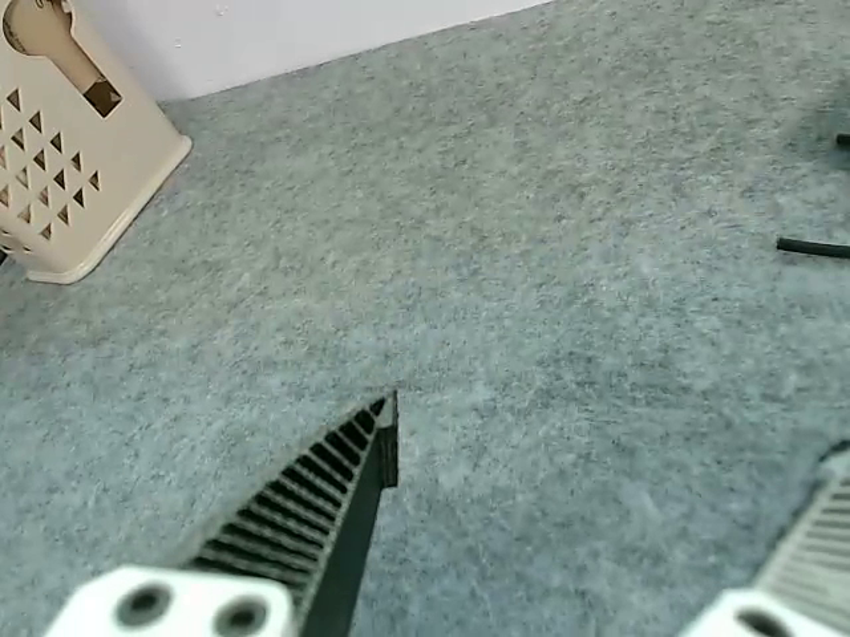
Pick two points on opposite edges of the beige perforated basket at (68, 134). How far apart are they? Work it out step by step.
True size ≈ 14.5 cm
Opposite edges: (96, 33), (96, 266)
Size in the image = 266 - 33 = 233 px
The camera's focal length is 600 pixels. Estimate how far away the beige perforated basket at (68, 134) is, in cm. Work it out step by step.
Distance = focal length · true size / size in the image = 600 · 14.5 / 233 = 37.3 cm
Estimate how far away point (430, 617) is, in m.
0.17
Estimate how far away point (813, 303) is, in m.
0.19
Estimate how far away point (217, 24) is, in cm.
45.4
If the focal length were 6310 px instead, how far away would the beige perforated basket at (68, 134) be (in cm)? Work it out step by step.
Distance = focal length · true size / size in the image = 6310 · 14.5 / 233 = 392.7 cm
